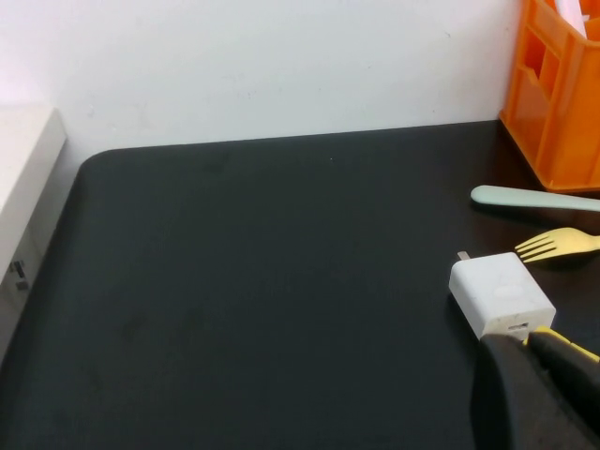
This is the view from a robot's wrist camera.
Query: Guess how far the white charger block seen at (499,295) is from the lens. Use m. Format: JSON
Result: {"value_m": 0.34}
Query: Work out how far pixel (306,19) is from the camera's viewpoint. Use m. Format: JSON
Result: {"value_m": 0.50}
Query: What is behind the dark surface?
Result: a plain white wall
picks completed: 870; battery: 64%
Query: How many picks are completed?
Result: 870 picks
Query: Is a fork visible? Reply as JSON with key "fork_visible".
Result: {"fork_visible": true}
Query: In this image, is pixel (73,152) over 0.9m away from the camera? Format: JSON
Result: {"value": false}
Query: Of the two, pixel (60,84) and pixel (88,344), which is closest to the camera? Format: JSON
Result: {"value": "pixel (88,344)"}
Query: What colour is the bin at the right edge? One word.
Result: Orange
